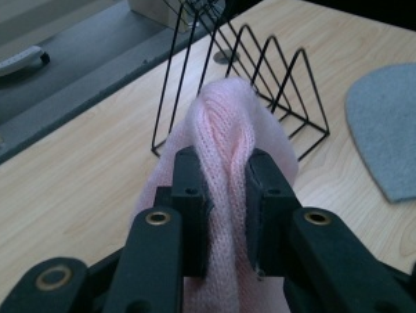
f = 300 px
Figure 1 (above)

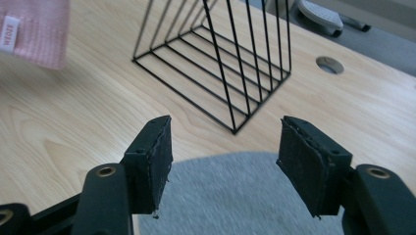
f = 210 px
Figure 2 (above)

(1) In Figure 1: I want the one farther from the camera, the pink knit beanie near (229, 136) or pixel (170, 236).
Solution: the pink knit beanie near (229, 136)
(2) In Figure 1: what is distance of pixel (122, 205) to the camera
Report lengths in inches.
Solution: 14.8 inches
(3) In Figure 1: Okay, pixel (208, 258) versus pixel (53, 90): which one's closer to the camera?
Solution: pixel (208, 258)
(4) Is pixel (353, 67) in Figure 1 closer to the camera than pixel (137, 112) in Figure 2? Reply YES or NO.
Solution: NO
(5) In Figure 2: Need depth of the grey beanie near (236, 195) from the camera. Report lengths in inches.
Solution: 8.1 inches
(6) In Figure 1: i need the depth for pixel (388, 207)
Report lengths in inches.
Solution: 13.6 inches
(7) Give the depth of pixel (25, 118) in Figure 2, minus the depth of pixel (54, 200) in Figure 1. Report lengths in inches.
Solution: -6.0 inches
